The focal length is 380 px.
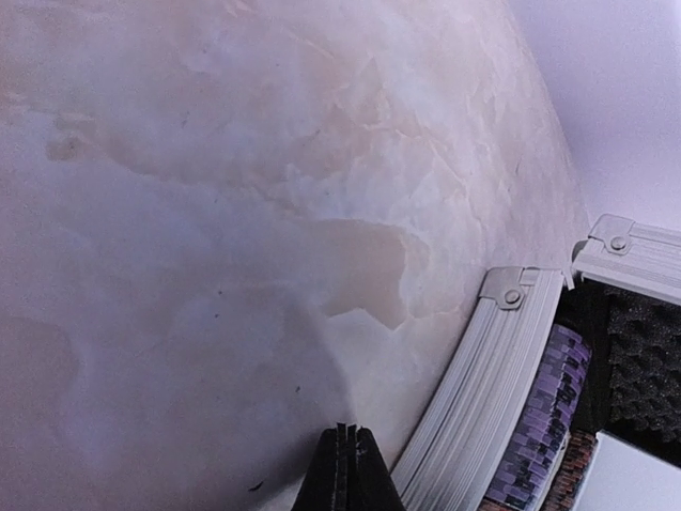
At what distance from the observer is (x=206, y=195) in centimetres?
7.3

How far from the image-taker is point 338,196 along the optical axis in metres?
0.096

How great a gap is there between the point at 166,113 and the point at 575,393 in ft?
0.530

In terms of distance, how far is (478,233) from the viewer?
14.4 centimetres

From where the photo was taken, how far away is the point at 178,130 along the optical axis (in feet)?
0.222

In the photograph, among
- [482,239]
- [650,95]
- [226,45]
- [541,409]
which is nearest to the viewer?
[226,45]

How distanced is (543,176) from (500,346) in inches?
4.92

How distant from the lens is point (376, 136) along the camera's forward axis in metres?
0.104

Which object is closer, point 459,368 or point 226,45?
point 226,45

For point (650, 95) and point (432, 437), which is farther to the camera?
point (650, 95)

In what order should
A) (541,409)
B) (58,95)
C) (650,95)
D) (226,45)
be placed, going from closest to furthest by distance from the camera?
(58,95) → (226,45) → (541,409) → (650,95)

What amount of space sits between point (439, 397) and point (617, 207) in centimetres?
29.3

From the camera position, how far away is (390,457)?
0.376 feet

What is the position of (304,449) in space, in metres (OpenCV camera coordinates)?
(-0.010, 0.051, 0.091)

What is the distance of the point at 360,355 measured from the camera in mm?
103

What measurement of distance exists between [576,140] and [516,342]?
223 millimetres

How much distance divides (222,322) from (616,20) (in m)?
0.270

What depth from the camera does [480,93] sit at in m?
0.145

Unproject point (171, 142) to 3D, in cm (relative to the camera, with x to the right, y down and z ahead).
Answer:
(-3.3, -2.2, 6.7)

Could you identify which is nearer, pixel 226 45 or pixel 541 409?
pixel 226 45

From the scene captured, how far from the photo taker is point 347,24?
9.5 cm

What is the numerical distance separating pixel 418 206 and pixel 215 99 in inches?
2.75

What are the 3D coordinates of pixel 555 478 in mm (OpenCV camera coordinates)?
(139, 144, 186)
